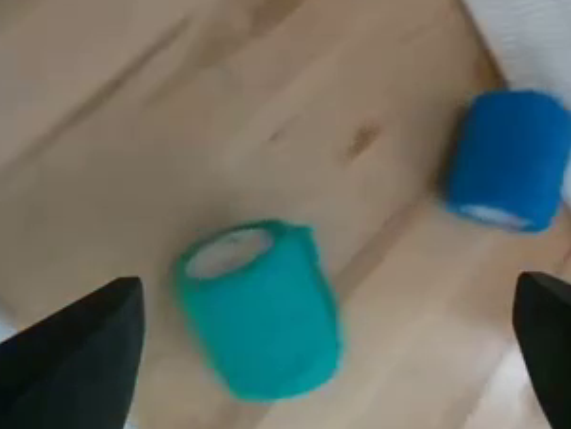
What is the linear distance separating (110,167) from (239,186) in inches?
1.95

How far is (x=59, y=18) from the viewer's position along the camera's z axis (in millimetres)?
201

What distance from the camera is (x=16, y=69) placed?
0.645ft

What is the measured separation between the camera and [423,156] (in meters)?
0.28

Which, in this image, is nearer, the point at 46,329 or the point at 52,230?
the point at 46,329

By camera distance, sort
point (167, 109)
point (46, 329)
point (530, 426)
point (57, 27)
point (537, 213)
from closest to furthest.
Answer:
point (46, 329) → point (57, 27) → point (167, 109) → point (537, 213) → point (530, 426)

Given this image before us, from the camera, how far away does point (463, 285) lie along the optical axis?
11.88 inches

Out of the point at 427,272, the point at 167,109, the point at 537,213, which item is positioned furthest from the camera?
the point at 427,272

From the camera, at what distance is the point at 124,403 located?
0.314 feet

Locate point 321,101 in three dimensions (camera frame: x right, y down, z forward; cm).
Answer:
(1.5, -4.6, 25.2)

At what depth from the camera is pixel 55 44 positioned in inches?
7.94

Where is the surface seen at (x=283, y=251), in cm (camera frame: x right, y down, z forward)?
(-0.1, 1.2, 20.3)

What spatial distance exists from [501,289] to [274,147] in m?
0.15

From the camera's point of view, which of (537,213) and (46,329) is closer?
(46,329)

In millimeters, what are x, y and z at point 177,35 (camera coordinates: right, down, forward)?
(-39, -64, 221)

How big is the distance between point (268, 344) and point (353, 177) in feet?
0.29

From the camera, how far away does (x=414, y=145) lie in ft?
0.91

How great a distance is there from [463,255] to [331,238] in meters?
0.08

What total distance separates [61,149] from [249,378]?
100 millimetres

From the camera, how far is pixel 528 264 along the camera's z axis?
1.063 feet

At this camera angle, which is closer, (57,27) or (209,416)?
(57,27)

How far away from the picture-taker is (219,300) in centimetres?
20.4

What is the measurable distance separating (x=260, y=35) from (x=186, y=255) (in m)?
0.09
